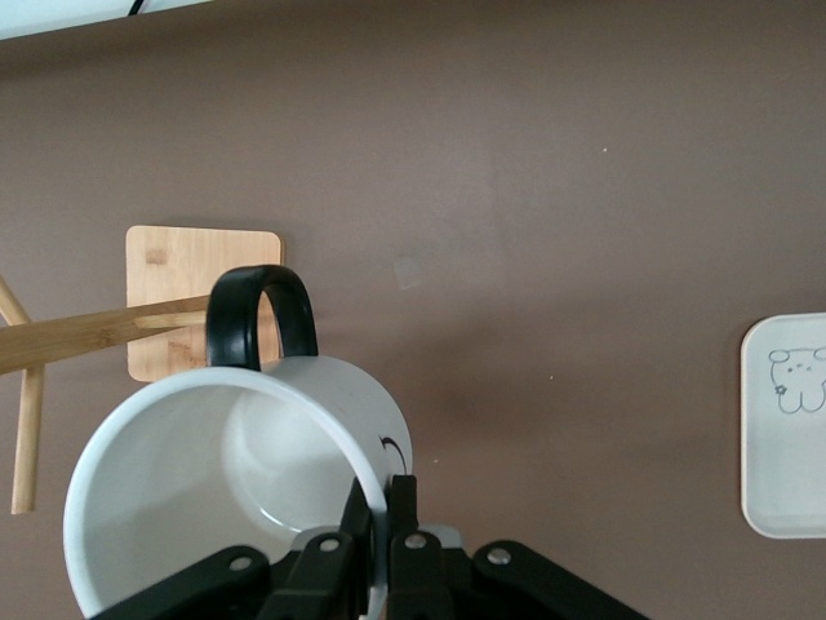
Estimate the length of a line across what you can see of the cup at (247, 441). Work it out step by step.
Actual span ≈ 10.4 cm
Opposite edges: (89, 441), (409, 441)
Span in pixels = 409 - 89 = 320 px
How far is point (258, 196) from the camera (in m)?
0.493
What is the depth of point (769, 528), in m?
0.486
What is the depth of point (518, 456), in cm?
50.3
